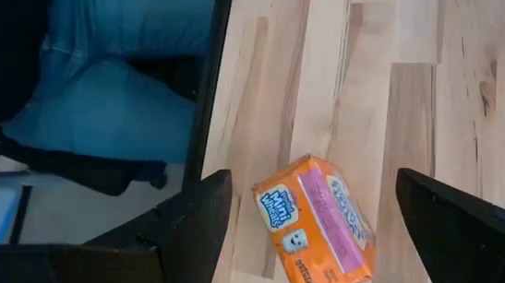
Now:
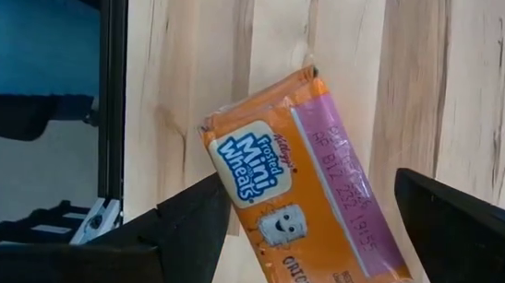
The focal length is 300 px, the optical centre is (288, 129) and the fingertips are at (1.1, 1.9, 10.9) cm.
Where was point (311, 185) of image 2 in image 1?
[309, 217]
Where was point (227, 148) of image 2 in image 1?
[265, 199]
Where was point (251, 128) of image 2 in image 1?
[277, 187]
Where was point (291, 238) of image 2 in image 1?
[299, 248]
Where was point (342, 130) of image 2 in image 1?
[326, 187]
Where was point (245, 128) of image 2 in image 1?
[274, 188]
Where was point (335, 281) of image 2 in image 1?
[325, 276]
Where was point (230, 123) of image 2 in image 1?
[267, 185]
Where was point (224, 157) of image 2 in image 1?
[264, 203]
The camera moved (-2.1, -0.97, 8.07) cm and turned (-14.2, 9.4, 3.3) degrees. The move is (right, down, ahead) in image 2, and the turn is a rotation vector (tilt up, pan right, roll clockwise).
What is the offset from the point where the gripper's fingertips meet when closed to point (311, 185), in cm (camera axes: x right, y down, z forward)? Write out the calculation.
Same point in image 1: (309, 217)
Lens distortion: small
With the camera's turn undone = (309, 217) rotated by (14.2, -9.4, -3.3) degrees = (262, 140)
Disparity in x = 262 - 311 = -49 px
Pixels from centre = 262 - 288 = -26 px
Depth = (focal length * move right - pixels from centre * move ahead) / disparity = (300 * (-2.1) - (-26) * 8.07) / (-49) = (-630 - (-209.82)) / (-49) = -420.18 / (-49) = 8.6 cm
Right of the camera = (x - centre x) * depth / focal length = (311 - 288) * 8.6 / 300 = 0.7 cm
Down from the camera = (y - centre y) * depth / focal length = (185 - 129) * 8.6 / 300 = 1.6 cm
From the fingertips = (right, down, depth) - fingertips = (0.7, 1.6, 8.6) - (1.1, 1.9, 10.9) = (-0.4, -0.3, -2.3) cm
Between the fingers? maybe
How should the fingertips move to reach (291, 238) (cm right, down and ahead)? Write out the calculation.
Same point in image 1: (299, 248)
Lens distortion: small
With the camera's turn undone = (299, 248) rotated by (14.2, -9.4, -3.3) degrees = (255, 169)
Disparity in y = 169 - 238 = -69 px
Pixels from centre = 169 - 129 = 40 px
Depth = (focal length * move down - pixels from centre * move ahead) / disparity = (300 * (-0.97) - 40 * 8.07) / (-69) = (-291 - 322.8) / (-69) = -613.8 / (-69) = 8.9 cm
Right of the camera = (x - centre x) * depth / focal length = (291 - 288) * 8.9 / 300 = 0.1 cm
Down from the camera = (y - centre y) * depth / focal length = (238 - 129) * 8.9 / 300 = 3.2 cm
From the fingertips = (right, down, depth) - fingertips = (0.1, 3.2, 8.9) - (1.1, 1.9, 10.9) = (-1.0, 1.3, -2.0) cm
Between the fingers? yes
